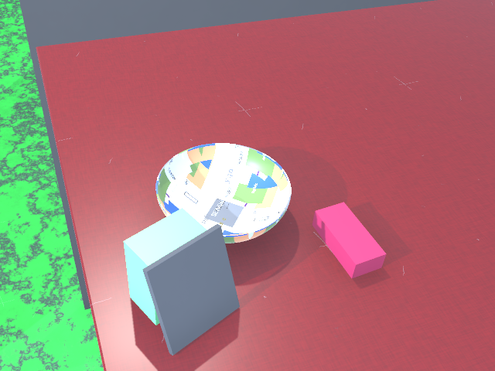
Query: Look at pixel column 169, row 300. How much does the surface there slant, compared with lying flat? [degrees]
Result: 69 deg
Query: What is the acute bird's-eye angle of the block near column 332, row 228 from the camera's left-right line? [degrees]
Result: 65 deg
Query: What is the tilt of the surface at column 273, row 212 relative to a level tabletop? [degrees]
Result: 41 deg
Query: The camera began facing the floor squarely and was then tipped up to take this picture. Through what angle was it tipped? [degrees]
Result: 47 deg
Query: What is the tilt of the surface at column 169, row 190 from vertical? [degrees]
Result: 44 deg
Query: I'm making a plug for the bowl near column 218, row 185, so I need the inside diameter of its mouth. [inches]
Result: 5 inches
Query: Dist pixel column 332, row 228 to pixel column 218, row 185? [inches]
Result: 6 inches
